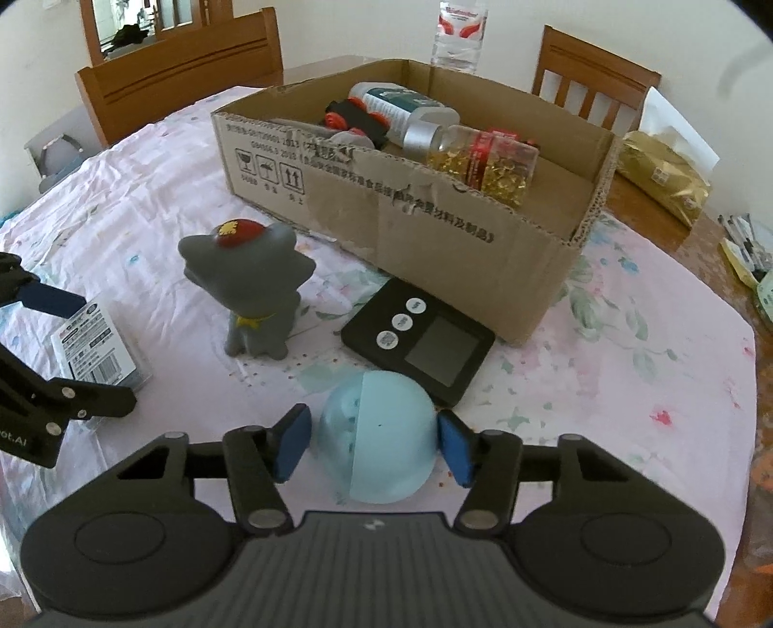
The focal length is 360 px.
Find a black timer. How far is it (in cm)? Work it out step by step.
Location: (404, 330)
Edges: (364, 305), (475, 373)
Size in pixels = √((475 − 364)² + (373 − 305)²) = 130 px
True size ≈ 6.8 cm
Distance = focal length × true size ÷ size in pixels = 360 × 6.8 ÷ 130 = 18.8 cm
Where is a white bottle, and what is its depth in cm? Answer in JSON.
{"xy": [401, 105], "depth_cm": 24.7}
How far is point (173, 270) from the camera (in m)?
0.218
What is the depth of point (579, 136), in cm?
27.2
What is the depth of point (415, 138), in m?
0.223
